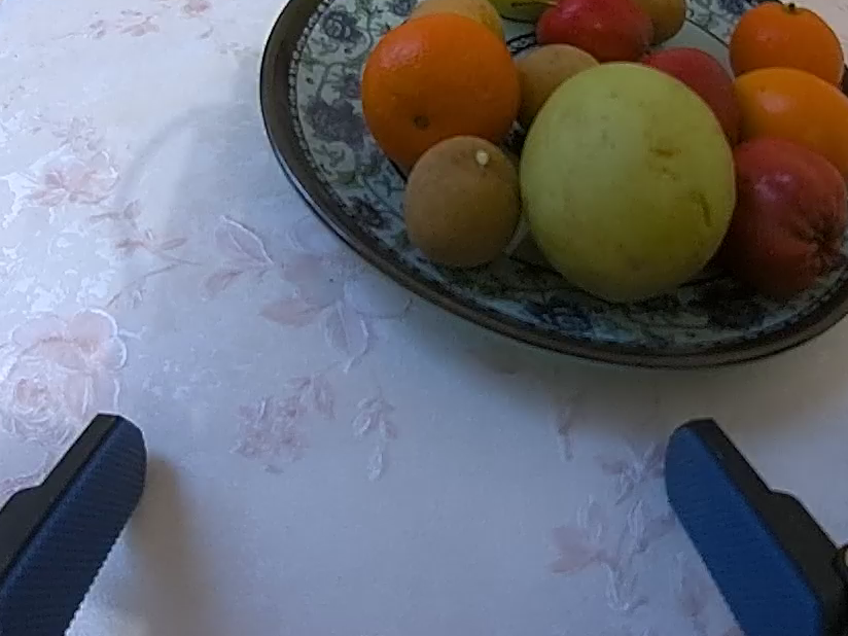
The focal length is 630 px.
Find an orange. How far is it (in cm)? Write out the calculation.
Pixel: (436, 76)
Endpoints: (362, 107), (513, 64)
Apparent span = √((513 - 362)² + (107 - 64)²) = 157 px
Real span ≈ 3.4 cm
Depth = focal length × real span / apparent span = 630 × 3.4 / 157 = 13.6 cm
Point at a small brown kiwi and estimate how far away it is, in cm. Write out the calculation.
Pixel: (465, 183)
Endpoints: (462, 136), (462, 267)
Apparent span = 267 - 136 = 131 px
Real span ≈ 2.5 cm
Depth = focal length × real span / apparent span = 630 × 2.5 / 131 = 12.0 cm
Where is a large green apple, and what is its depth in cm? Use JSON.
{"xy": [625, 165], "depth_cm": 9.9}
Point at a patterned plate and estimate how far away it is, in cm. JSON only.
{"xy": [322, 39], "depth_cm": 17.2}
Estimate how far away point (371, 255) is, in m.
0.118
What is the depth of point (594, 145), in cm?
10.1
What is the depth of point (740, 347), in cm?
10.6
